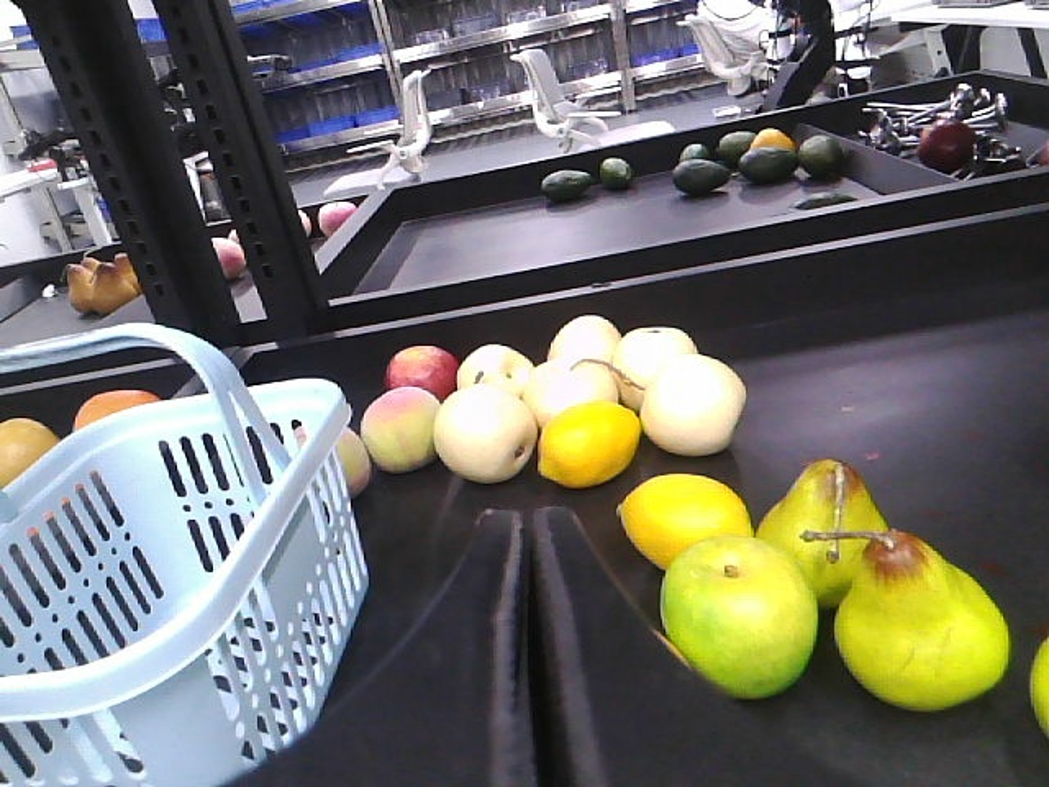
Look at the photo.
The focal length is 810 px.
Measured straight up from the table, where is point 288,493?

Roughly 14.9 cm

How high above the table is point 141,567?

Roughly 4.4 cm

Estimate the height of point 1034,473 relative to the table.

Roughly 0.0 cm

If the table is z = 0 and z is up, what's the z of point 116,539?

Roughly 8.1 cm

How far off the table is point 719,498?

Roughly 5.4 cm

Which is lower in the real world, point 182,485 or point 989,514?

Point 989,514

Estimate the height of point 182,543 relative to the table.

Roughly 4.9 cm

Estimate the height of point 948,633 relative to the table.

Roughly 5.6 cm

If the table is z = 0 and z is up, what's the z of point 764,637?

Roughly 5.6 cm

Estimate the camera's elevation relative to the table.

Roughly 35.5 cm

